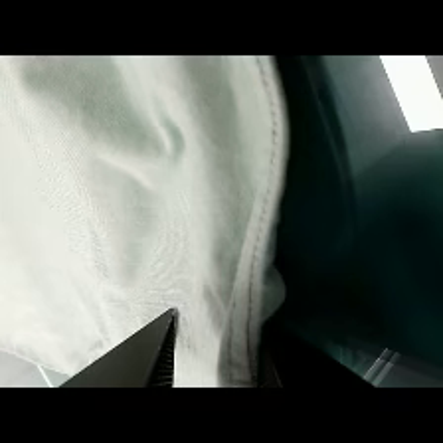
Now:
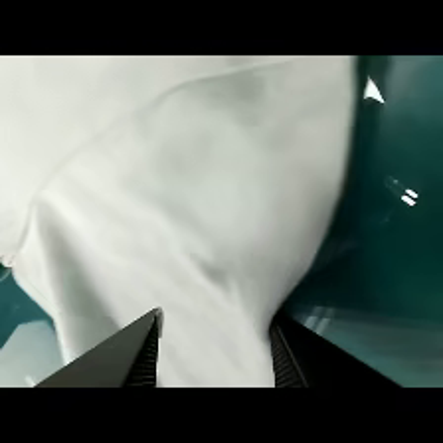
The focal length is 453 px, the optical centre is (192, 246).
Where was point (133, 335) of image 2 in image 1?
on the gripper
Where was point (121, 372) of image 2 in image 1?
on the gripper
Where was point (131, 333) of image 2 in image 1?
on the gripper
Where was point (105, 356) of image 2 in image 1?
on the gripper
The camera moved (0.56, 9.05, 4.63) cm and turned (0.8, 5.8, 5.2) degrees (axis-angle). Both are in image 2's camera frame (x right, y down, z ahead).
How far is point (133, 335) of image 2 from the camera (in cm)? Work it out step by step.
Match in image 1: it moves with the camera, so can't triangulate
Depth: about 16.5 cm
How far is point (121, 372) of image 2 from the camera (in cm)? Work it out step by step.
Match in image 1: it moves with the camera, so can't triangulate
Depth: about 14.0 cm
